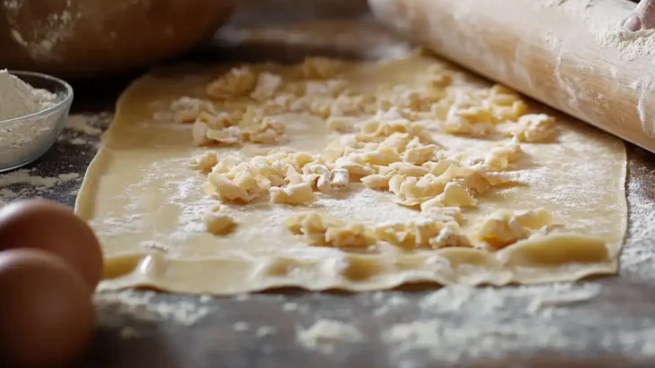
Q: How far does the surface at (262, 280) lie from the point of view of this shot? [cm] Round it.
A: 61
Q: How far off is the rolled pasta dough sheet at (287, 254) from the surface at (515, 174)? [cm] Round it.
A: 15
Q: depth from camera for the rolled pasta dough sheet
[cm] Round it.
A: 63
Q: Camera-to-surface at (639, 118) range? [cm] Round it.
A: 71
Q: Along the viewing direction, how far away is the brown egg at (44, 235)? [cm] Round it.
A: 58
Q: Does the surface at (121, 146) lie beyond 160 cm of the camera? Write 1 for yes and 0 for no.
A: 0
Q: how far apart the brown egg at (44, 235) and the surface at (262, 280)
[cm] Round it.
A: 10
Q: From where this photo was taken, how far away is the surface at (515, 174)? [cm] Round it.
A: 72
